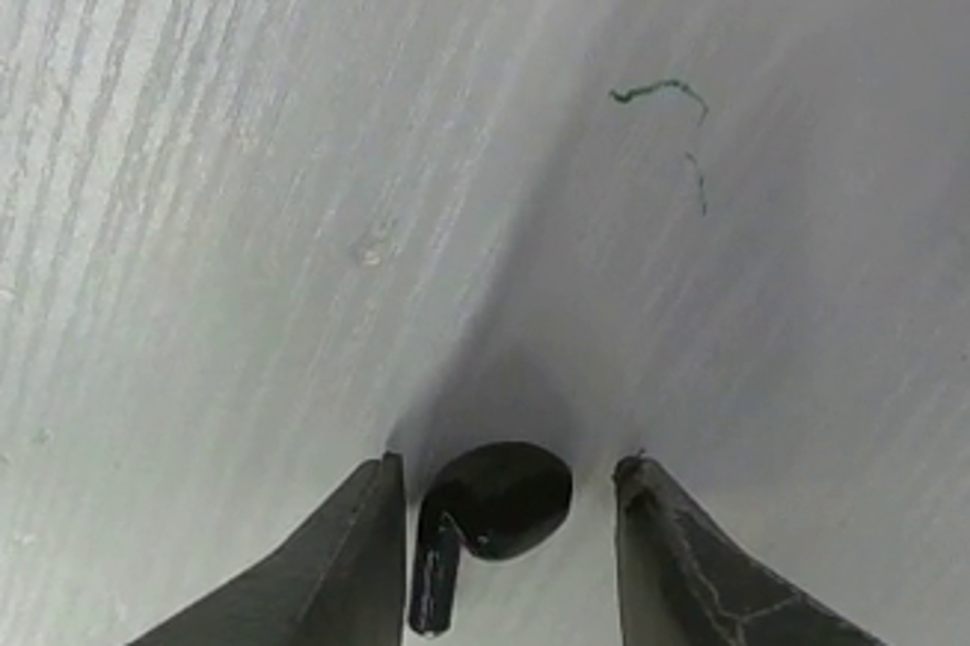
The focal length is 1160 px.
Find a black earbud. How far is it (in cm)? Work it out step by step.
Position in the image: (496, 502)
Edge pixels: (435, 487), (500, 559)
Size in the image = √((500 - 435)² + (559 - 487)²) = 97 px
Real size ≈ 1.3 cm
Depth = focal length × real size / size in the image = 1160 × 1.3 / 97 = 15.5 cm
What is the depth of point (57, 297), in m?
0.14
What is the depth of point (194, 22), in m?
0.13
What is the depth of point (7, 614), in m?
0.16
